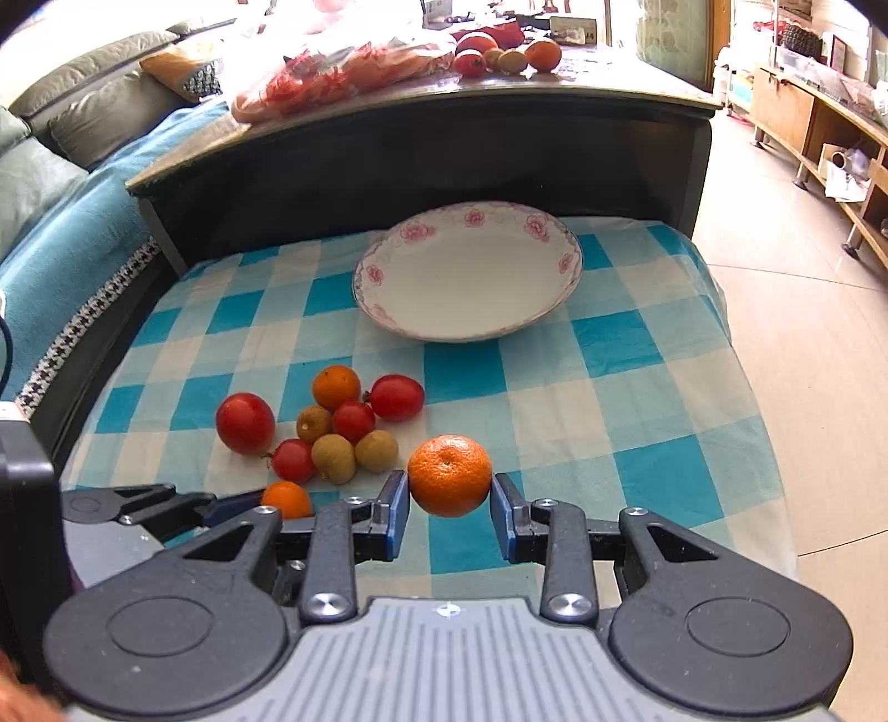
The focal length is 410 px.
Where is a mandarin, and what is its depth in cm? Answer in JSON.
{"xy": [451, 470], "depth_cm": 13.3}
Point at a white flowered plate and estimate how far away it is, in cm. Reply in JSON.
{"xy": [467, 271], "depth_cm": 34.4}
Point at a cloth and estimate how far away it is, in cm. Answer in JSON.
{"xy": [624, 399], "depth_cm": 24.8}
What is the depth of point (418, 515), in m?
0.230
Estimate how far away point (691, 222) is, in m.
0.350
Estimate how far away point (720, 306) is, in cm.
30.0
